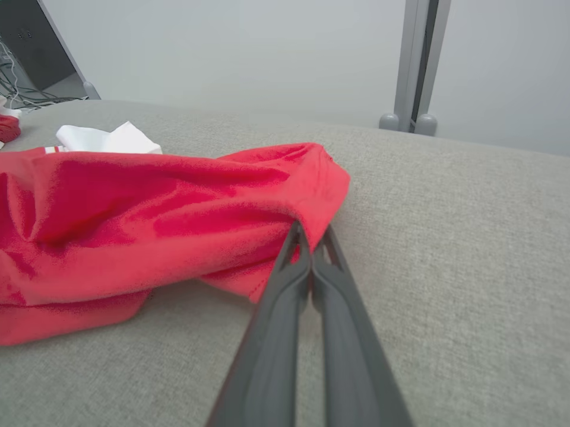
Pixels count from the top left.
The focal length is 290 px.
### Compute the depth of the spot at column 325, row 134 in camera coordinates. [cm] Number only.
30.2

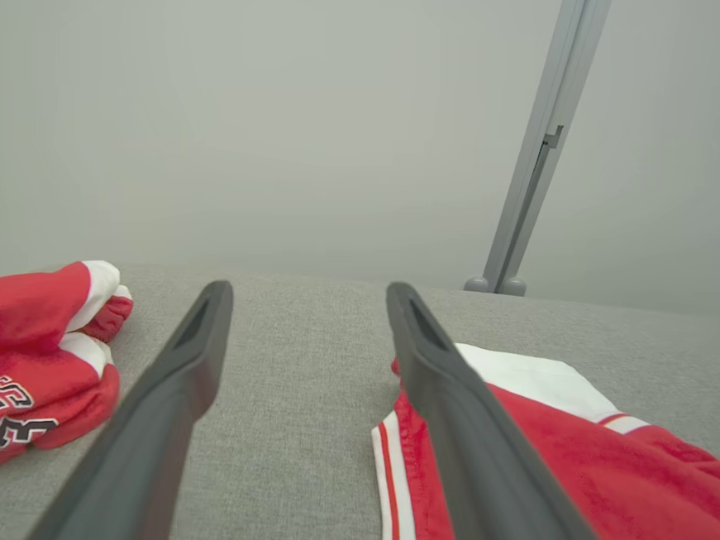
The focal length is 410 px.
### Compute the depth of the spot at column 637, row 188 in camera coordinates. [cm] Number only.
66.5

